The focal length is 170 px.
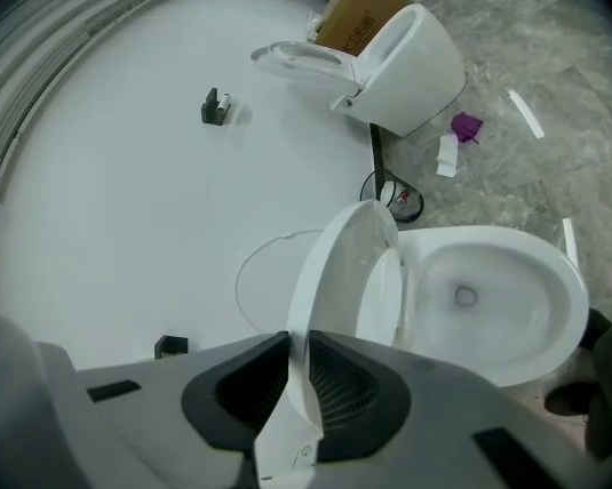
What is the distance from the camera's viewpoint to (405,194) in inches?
32.08

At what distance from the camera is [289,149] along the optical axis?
0.86 metres

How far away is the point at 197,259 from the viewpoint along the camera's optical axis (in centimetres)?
63.0

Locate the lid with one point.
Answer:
(326, 263)

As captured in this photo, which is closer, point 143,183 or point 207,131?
point 143,183

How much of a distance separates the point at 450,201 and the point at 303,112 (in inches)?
37.83

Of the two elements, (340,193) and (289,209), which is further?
(340,193)

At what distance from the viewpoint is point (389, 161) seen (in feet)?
3.54

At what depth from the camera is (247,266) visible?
2.300ft

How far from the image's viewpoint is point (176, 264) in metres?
0.59

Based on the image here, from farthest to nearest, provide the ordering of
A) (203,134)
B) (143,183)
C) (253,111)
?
(253,111), (203,134), (143,183)

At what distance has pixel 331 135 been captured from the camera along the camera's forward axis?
0.98m

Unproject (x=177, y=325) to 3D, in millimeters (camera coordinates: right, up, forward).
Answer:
(-523, -327, 559)

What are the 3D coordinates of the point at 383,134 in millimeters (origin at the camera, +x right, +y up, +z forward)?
(590, 836, 1129)

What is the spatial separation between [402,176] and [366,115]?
0.42 meters

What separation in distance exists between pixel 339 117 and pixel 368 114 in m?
0.30

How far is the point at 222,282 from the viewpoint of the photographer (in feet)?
2.15

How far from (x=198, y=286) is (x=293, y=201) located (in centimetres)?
57.4
